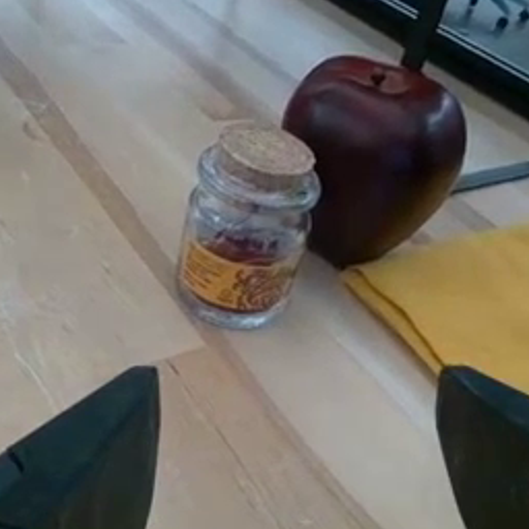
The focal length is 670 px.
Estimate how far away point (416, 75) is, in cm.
24.3
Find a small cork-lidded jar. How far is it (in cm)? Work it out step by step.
Position in the image: (257, 191)
Endpoints: (224, 324), (270, 127)
Span in the image = √((270 - 224)² + (324 - 127)²) = 202 px
True span ≈ 6.6 cm
Distance = focal length × true span / span in the image = 670 × 6.6 / 202 = 21.9 cm
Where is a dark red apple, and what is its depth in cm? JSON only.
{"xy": [377, 118], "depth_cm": 22.4}
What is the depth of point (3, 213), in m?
0.25
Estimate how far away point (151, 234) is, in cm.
26.0
